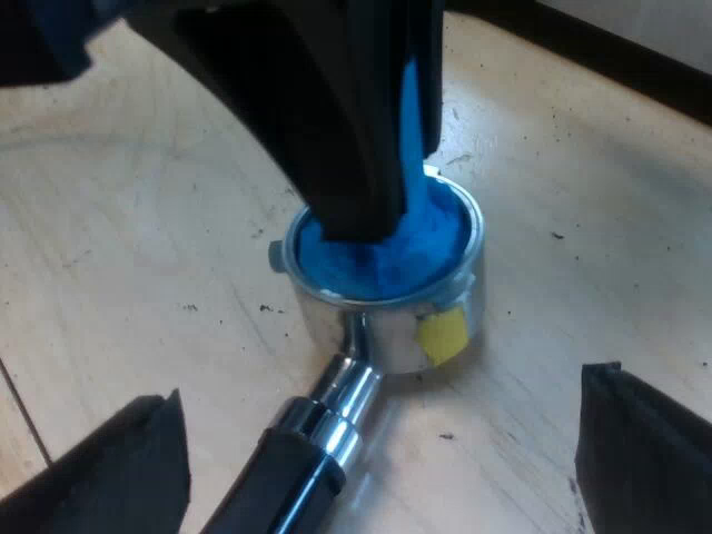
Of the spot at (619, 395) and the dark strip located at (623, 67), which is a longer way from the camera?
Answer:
I'd go with the dark strip located at (623, 67).
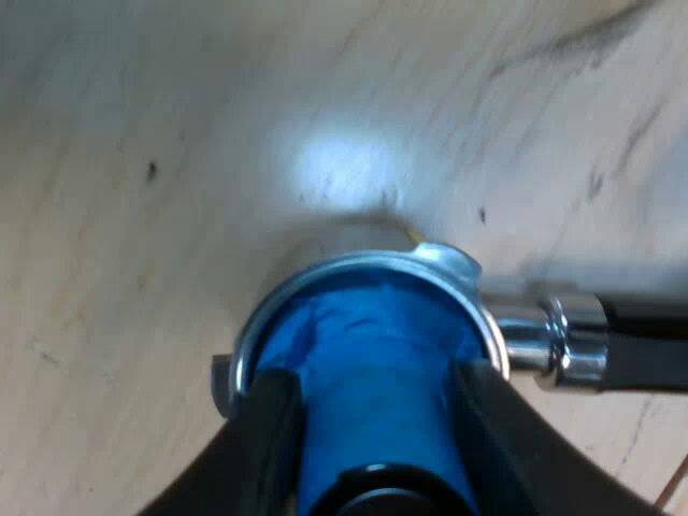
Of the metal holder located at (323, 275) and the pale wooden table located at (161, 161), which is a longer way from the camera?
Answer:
I'd go with the pale wooden table.
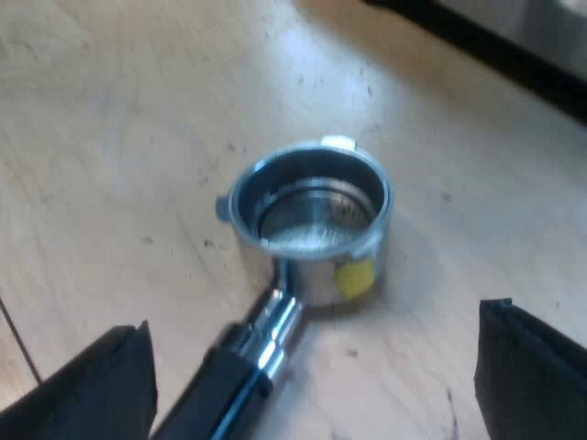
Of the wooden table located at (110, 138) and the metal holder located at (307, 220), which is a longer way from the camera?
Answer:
I'd go with the wooden table.
